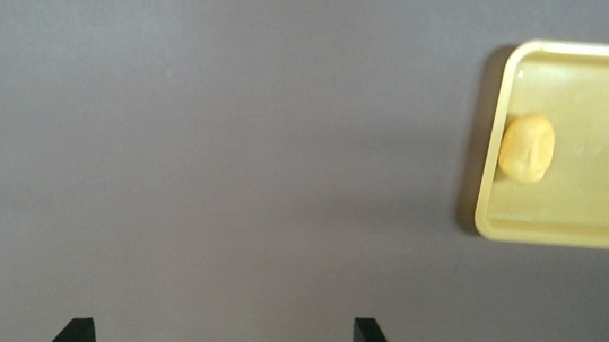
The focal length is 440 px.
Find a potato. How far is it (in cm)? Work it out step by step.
Position in the image: (529, 146)
Endpoints: (520, 182), (533, 114)
Size in pixels = √((533 − 520)² + (182 − 114)²) = 69 px
Physical size ≈ 9.0 cm
Depth = focal length × physical size / size in pixels = 440 × 9.0 / 69 = 57.4 cm
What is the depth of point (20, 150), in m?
0.606
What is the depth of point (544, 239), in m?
0.595
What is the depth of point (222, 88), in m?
0.581
